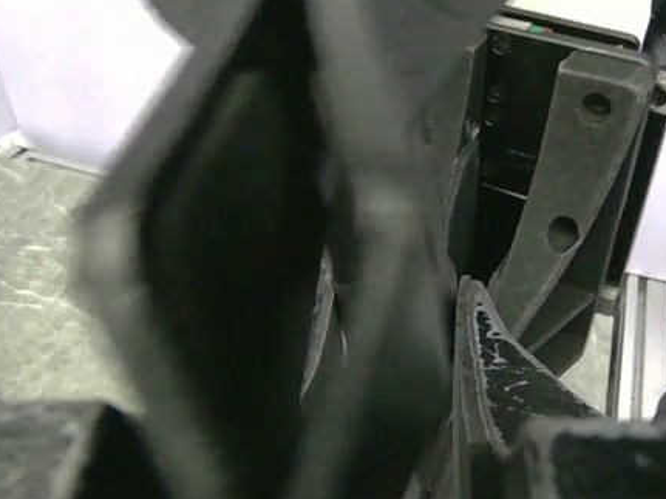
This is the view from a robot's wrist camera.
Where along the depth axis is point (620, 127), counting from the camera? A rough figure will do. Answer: about 15 centimetres
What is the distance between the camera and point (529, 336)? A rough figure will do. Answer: about 18 centimetres
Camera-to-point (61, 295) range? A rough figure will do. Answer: about 62 centimetres
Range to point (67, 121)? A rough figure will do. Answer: about 80 centimetres
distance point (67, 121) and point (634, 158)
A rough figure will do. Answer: about 75 centimetres
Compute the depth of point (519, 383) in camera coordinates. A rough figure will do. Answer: about 8 centimetres
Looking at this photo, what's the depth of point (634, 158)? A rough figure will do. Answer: about 16 centimetres
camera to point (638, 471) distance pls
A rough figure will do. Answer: about 3 centimetres
